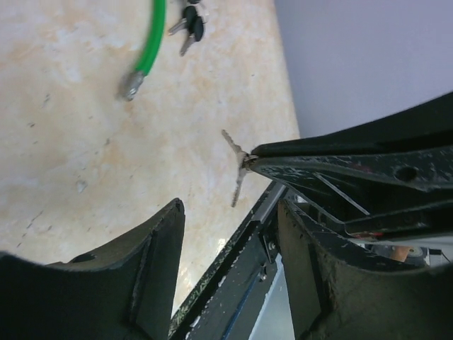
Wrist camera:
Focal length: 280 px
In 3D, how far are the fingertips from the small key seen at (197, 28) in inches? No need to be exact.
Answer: 11 inches
